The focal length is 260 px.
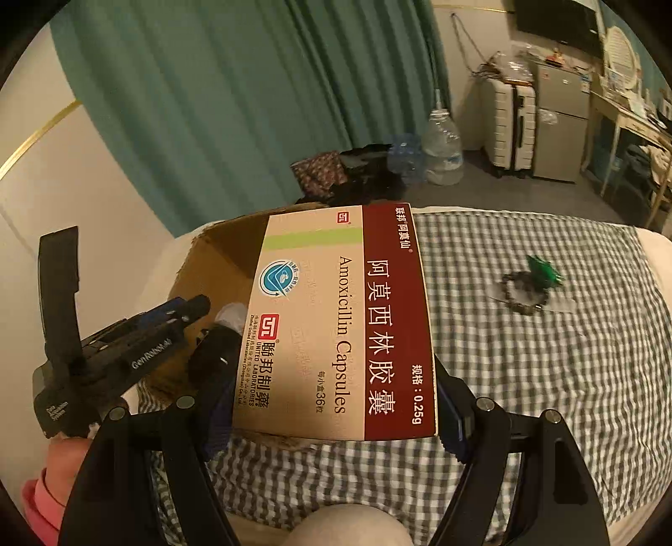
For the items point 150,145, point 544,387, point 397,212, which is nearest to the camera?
point 397,212

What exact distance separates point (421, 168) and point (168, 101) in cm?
133.2

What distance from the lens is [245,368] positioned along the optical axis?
0.09 m

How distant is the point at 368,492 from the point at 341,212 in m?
0.30

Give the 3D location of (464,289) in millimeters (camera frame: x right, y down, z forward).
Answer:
(183, 11, 338)

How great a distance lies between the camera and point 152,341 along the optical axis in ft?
0.40

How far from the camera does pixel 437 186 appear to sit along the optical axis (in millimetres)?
1388

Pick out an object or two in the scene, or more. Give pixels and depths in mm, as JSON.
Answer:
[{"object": "amoxicillin box", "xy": [345, 319], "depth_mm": 94}]

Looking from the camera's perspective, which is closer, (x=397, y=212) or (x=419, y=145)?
(x=397, y=212)

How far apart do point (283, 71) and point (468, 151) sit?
1.37m

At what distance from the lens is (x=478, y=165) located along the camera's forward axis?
1.42 meters

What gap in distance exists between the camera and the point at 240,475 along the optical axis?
0.875 ft

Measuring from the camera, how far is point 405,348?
8.5 centimetres

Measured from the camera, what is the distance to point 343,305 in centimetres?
9.7

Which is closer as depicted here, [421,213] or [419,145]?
[421,213]

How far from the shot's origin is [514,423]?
0.201 feet

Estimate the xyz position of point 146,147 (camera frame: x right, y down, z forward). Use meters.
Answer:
(-0.597, -0.424, 0.569)

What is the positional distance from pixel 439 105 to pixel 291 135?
105.2cm
